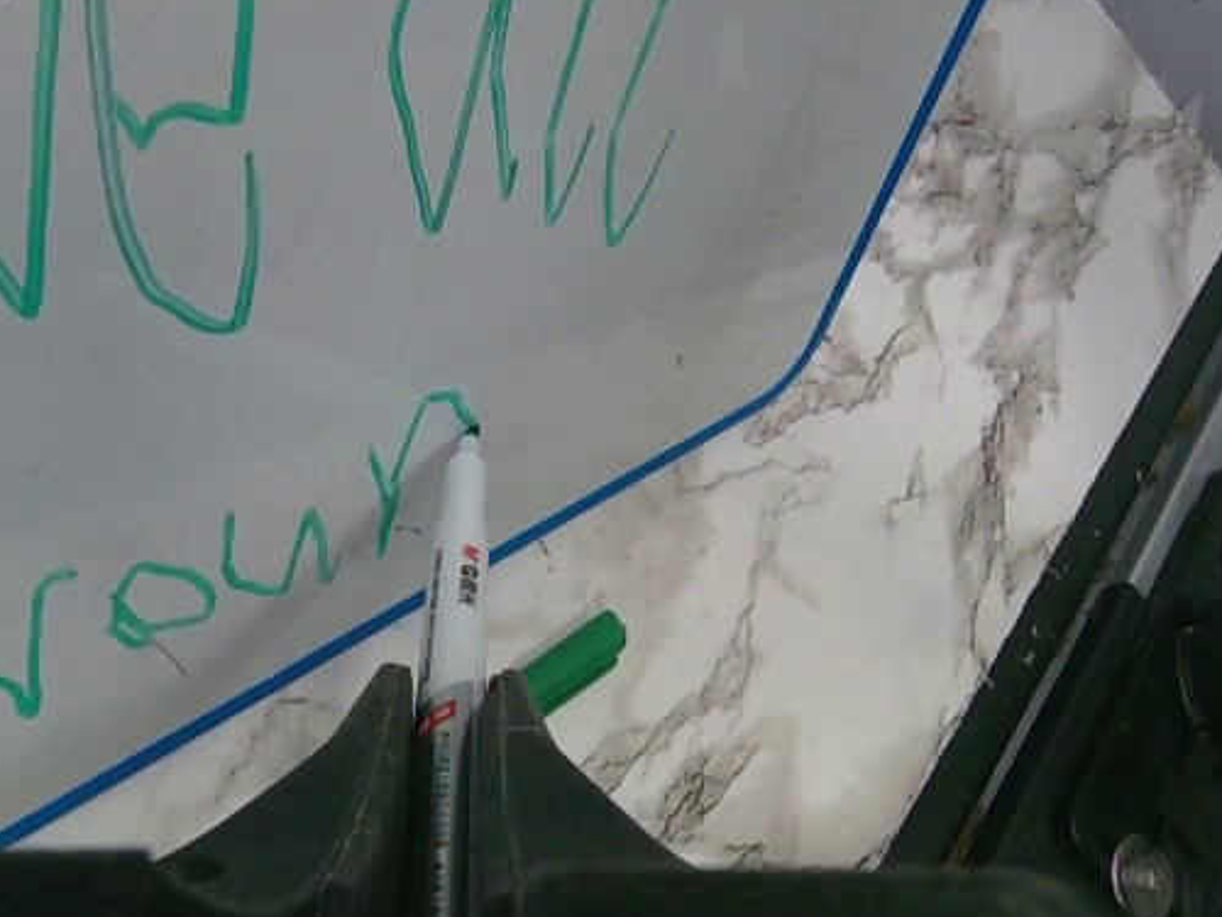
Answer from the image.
How much is the width of the small green stroke seen at (133, 632)? Tell me briefly.
Looks like 0.7 inches.
Compare the depth of the green marker and the board; which is closer to the camera? Tell me briefly.
The board is nearer the lens.
At what distance from the camera does the small green stroke seen at (133, 632) appear? Tell me briefly.
6.8 inches.
